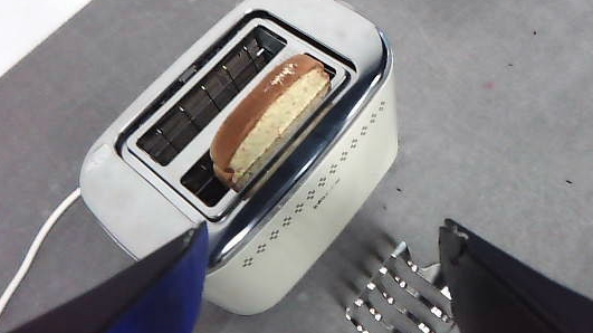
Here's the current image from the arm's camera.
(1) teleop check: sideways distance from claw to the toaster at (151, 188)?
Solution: 0.125m to the left.
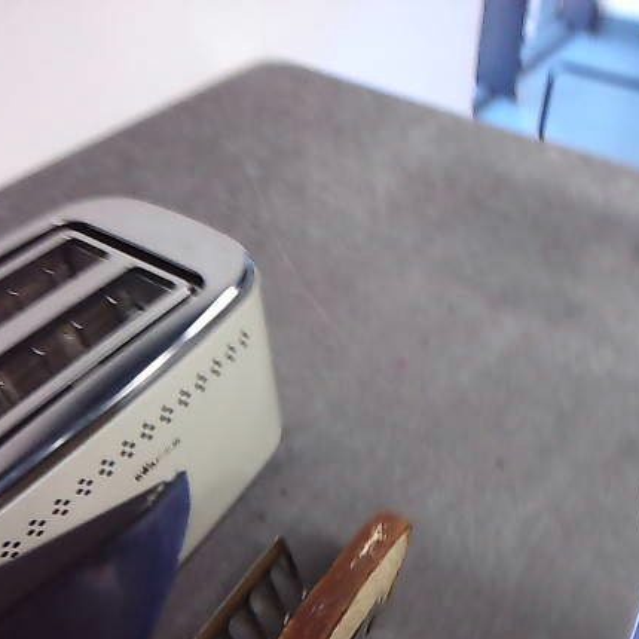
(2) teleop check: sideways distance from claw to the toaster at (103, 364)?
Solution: 0.157m to the left.
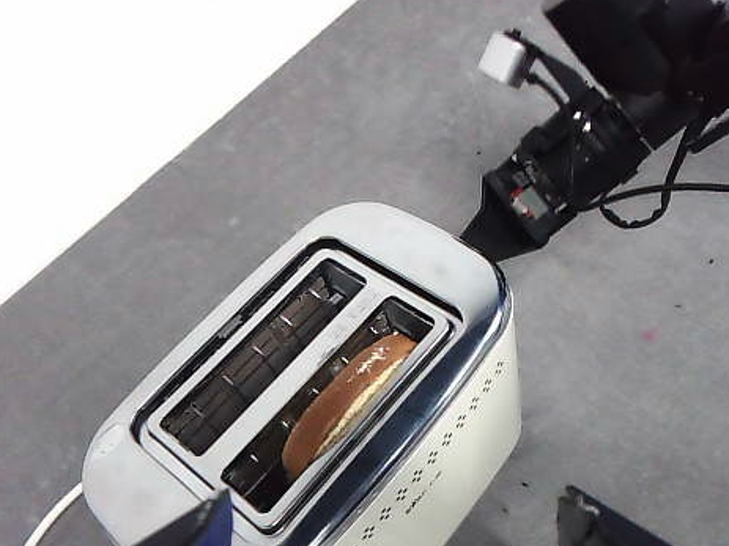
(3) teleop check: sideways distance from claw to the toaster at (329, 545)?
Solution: 0.032m to the left.
